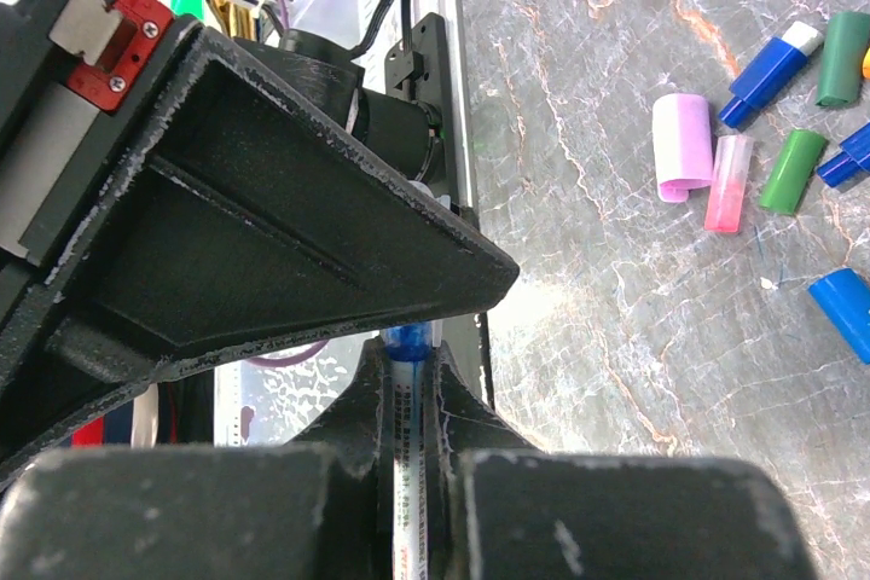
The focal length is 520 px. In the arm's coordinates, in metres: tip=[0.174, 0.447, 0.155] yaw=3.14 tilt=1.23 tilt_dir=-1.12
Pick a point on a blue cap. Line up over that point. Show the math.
Blue cap: at (868, 323)
Where the gripper would land: (413, 350)
Gap right in the image ≈ 0.077 m
Gap up in the image ≈ 0.009 m
Image right, in the arm's axes = (cos(yaw), sin(yaw)) = (cos(3.14), sin(3.14)) = (-1.000, 0.002)
Image up, in the arm's axes = (-sin(yaw), cos(yaw)) = (-0.002, -1.000)
Move = gap right * image right + gap up * image up = 0.077 * (-1.000, 0.002) + 0.009 * (-0.002, -1.000) = (-0.077, -0.009) m
New position = tip + move = (0.174, 0.447) + (-0.077, -0.009) = (0.097, 0.438) m
Distance to move = sqrt((-0.077)^2 + (-0.009)^2) = 0.078 m
Lined up before the move (within 0.02 m)? 0.078 >= 0.02, so no
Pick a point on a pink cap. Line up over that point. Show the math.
Pink cap: at (683, 151)
Where the gripper would land: (413, 350)
Gap right in the image ≈ 0.023 m
Gap up in the image ≈ 0.084 m
Image right, in the arm's axes = (cos(yaw), sin(yaw)) = (cos(3.14), sin(3.14)) = (-1.000, 0.002)
Image up, in the arm's axes = (-sin(yaw), cos(yaw)) = (-0.002, -1.000)
Move = gap right * image right + gap up * image up = 0.023 * (-1.000, 0.002) + 0.084 * (-0.002, -1.000) = (-0.023, -0.084) m
New position = tip + move = (0.174, 0.447) + (-0.023, -0.084) = (0.151, 0.363) m
Distance to move = sqrt((-0.023)^2 + (-0.084)^2) = 0.087 m
Lined up before the move (within 0.02 m)? 0.087 >= 0.02, so no
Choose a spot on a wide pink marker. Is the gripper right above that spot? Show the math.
Wide pink marker: at (732, 157)
Where the gripper would land: (413, 350)
Gap right in the image ≈ 0.040 m
Gap up in the image ≈ 0.078 m
Image right, in the arm's axes = (cos(yaw), sin(yaw)) = (cos(3.14), sin(3.14)) = (-1.000, 0.002)
Image up, in the arm's axes = (-sin(yaw), cos(yaw)) = (-0.002, -1.000)
Move = gap right * image right + gap up * image up = 0.040 * (-1.000, 0.002) + 0.078 * (-0.002, -1.000) = (-0.040, -0.078) m
New position = tip + move = (0.174, 0.447) + (-0.040, -0.078) = (0.134, 0.369) m
Distance to move = sqrt((-0.040)^2 + (-0.078)^2) = 0.088 m
Lined up (within 0.02 m)? 0.088 >= 0.02, so no
